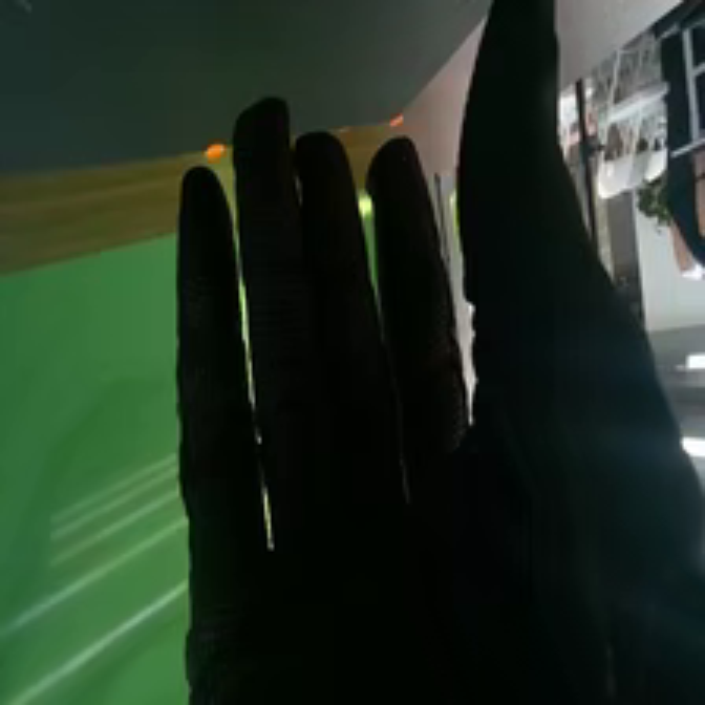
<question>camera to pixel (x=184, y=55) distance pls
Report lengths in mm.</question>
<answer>165 mm</answer>
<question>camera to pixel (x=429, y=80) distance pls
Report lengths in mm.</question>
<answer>268 mm</answer>
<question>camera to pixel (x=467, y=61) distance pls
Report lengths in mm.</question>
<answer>264 mm</answer>
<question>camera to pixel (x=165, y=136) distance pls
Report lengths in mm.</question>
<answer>207 mm</answer>
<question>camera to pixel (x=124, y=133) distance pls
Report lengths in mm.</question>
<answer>191 mm</answer>
